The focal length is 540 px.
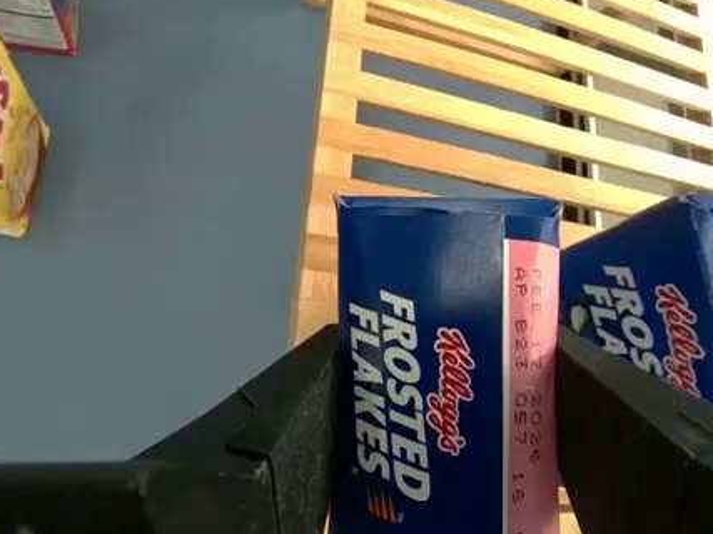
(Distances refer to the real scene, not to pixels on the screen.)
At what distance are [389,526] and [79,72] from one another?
0.397 m

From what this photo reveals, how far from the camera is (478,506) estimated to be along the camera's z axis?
0.278 ft

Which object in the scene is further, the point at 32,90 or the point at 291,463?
the point at 32,90

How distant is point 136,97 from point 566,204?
30.5cm

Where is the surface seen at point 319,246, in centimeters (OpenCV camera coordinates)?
(-1.4, -0.9, 22.2)

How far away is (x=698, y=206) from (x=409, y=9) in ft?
0.613

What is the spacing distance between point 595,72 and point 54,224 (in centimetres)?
34.5

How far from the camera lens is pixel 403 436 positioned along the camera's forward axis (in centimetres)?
8.7

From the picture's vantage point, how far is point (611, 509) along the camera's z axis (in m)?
0.074

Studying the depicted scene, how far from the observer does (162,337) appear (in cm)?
36.2

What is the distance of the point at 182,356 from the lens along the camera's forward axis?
36.3 centimetres

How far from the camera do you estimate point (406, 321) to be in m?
0.087

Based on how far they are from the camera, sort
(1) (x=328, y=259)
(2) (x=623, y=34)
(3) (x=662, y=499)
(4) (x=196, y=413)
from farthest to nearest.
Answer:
(4) (x=196, y=413), (2) (x=623, y=34), (1) (x=328, y=259), (3) (x=662, y=499)

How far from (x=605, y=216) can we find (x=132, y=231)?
29.6cm

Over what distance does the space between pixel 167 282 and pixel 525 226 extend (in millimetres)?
324

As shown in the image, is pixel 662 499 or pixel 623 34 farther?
pixel 623 34

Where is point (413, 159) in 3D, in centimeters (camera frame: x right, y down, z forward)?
(2.6, -4.9, 24.3)

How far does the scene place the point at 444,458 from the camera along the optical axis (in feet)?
0.279

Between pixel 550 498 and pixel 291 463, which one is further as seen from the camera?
pixel 550 498

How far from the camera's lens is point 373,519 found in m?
0.089

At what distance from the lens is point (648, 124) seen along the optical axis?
0.288 m

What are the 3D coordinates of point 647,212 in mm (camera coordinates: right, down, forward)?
(76, -14, 134)

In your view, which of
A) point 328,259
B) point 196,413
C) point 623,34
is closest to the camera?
point 328,259
